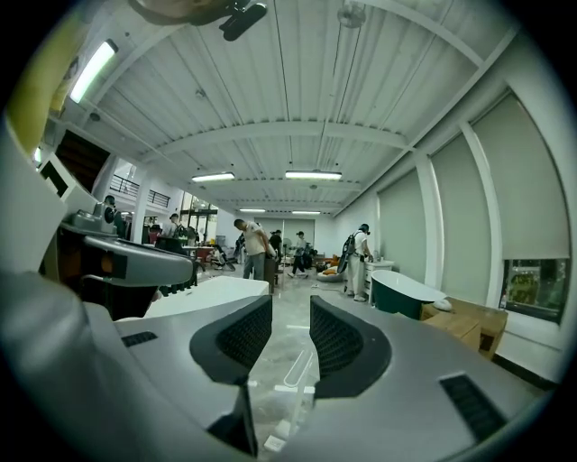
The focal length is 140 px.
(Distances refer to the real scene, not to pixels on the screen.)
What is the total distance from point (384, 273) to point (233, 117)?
3534 millimetres

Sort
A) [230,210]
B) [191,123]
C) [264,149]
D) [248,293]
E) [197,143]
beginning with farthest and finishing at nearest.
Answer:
[230,210] → [264,149] → [197,143] → [191,123] → [248,293]

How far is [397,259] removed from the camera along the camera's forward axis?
7.787ft

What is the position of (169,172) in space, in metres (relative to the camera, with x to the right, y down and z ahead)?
(-3.387, -1.641, 2.970)

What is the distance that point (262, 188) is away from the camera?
4.165m

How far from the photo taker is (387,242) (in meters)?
2.770

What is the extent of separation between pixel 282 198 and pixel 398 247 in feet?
12.268

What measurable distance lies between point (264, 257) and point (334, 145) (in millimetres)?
2556

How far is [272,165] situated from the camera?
118.70 inches

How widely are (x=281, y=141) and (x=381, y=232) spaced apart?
3060 millimetres

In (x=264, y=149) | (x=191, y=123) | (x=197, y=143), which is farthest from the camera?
(x=264, y=149)

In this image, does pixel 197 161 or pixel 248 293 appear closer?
pixel 248 293

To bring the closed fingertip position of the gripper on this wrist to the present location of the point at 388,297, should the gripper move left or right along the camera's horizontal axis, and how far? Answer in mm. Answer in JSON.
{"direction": "right", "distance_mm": 1351}

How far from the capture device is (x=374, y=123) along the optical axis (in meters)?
1.545

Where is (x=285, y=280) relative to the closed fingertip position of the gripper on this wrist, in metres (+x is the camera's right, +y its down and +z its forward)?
(-0.107, 1.448, 3.868)

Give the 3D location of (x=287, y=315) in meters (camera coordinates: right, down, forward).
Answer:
(-0.030, 1.280, 1.862)

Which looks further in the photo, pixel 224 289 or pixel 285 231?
pixel 285 231

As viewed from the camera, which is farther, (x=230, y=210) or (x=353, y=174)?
(x=230, y=210)

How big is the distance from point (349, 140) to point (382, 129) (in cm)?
59.3

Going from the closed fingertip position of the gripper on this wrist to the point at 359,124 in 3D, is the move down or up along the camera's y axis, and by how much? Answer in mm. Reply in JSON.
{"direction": "up", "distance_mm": 1678}

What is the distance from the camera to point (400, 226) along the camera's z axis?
2330 millimetres

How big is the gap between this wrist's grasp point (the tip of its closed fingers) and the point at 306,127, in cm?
228.8

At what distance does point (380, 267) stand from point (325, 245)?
2736 millimetres

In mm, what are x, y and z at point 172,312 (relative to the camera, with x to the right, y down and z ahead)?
(-776, 548, 659)

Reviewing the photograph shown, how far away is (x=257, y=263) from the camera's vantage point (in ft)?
8.699

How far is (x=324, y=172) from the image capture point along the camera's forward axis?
2.650 metres

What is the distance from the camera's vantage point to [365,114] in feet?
4.689
